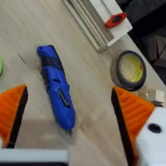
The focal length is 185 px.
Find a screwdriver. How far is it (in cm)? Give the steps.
Position in the image: (56, 94)
Edge pixels: (43, 45), (72, 134)
Apparent size = √((72 − 43)² + (134 − 45)²) = 94 px
Physical size ≈ 22.4 cm
Depth = focal length × physical size ÷ apparent size = 185 × 22.4 ÷ 94 = 44.1 cm
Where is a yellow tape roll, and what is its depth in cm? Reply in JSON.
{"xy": [129, 68], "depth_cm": 54.5}
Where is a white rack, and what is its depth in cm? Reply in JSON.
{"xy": [96, 15], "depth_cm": 48.3}
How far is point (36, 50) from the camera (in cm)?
43.3
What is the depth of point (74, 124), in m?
0.419
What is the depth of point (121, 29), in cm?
49.4
